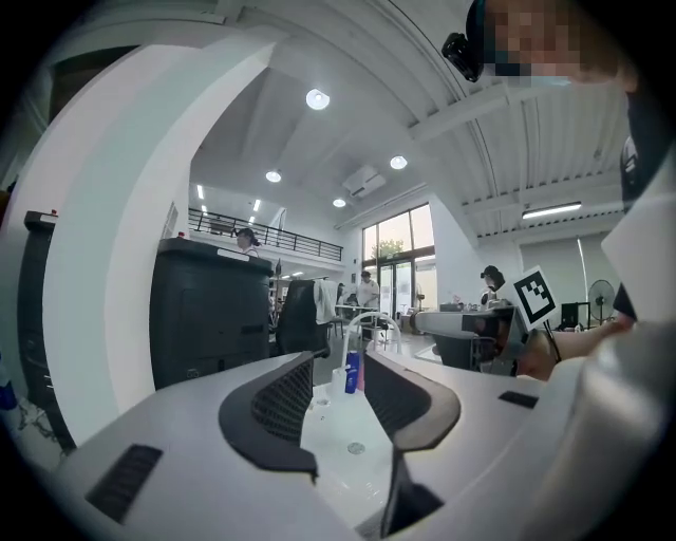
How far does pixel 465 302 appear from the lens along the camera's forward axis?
344.8 centimetres

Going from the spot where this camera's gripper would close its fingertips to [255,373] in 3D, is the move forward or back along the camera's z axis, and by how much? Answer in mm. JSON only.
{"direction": "back", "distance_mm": 40}

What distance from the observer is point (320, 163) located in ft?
15.339

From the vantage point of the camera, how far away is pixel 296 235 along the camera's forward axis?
6447 millimetres

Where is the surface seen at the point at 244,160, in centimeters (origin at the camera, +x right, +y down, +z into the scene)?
(-317.8, -379.3, 430.3)

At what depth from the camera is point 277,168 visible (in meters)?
4.833

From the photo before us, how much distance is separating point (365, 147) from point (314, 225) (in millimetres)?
3902

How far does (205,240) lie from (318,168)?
14.806 feet

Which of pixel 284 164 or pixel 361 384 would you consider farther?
pixel 284 164

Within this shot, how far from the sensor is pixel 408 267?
524.5 centimetres

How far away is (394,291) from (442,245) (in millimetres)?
2235

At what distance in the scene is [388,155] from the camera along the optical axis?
13.484 feet

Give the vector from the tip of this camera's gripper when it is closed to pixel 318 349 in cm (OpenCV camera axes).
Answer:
(-16.0, 54.7, 104.3)

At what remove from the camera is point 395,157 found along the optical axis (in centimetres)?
406.0

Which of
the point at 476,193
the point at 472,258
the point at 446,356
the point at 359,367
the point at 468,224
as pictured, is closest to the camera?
the point at 446,356

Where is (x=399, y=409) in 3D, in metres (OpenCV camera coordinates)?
(0.032, 0.072, 0.065)

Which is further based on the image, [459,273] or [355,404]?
[459,273]

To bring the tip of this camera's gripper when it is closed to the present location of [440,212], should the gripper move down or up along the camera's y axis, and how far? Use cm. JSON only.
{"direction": "up", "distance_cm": 189.4}

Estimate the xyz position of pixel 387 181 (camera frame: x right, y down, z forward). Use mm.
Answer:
(1788, -3313, 5246)

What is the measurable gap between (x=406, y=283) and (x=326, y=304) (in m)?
4.849

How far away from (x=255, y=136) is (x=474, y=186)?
18.748ft

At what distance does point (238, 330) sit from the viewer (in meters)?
0.578

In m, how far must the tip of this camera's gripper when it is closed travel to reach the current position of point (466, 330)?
0.140

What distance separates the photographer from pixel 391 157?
416.5 centimetres

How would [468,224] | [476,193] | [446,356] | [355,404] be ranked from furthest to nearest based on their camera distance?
[468,224]
[476,193]
[355,404]
[446,356]

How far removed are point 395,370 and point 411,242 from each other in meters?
5.851

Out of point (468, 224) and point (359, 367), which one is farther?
point (468, 224)
